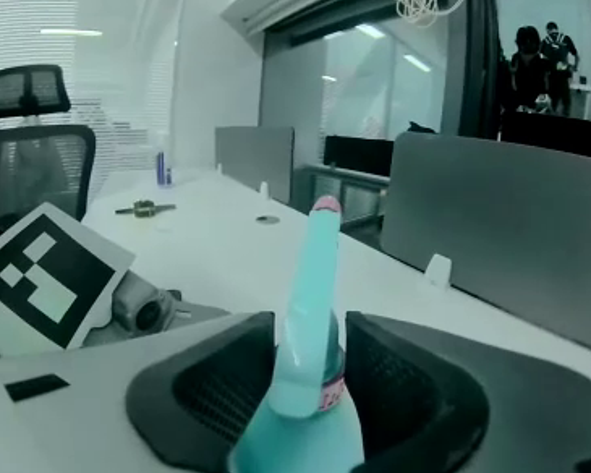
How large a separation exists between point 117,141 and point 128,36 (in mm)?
620

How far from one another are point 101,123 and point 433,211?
164.7cm

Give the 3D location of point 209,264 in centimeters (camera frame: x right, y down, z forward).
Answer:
(-15.8, 5.4, 44.7)

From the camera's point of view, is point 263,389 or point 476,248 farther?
point 476,248

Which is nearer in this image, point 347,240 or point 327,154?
point 347,240

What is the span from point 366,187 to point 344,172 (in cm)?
20.0

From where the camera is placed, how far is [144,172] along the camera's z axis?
121.7 centimetres

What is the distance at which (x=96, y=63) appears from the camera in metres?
0.95

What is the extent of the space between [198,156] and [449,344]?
1.68 m

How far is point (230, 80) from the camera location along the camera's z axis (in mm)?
1387

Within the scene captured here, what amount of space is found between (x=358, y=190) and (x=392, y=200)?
3.933ft

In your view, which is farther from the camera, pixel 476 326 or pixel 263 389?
pixel 476 326

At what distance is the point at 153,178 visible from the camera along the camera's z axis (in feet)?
3.54

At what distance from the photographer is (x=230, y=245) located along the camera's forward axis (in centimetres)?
52.2

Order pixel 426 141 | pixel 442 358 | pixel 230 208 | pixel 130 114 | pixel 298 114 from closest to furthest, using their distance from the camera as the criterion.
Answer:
pixel 442 358 < pixel 426 141 < pixel 230 208 < pixel 130 114 < pixel 298 114

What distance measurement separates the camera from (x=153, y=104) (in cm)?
121.5

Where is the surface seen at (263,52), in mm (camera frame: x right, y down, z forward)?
(-244, -1265, 1407)

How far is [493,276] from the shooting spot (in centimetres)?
30.8

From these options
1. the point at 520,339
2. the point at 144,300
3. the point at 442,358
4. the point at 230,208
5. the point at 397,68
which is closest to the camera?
the point at 442,358

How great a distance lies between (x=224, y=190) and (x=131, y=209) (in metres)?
0.37

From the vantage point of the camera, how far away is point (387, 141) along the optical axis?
49.18 inches

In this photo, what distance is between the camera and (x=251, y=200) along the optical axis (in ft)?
2.73

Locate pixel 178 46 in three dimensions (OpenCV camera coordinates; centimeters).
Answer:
(-72.3, -110.2, 112.2)
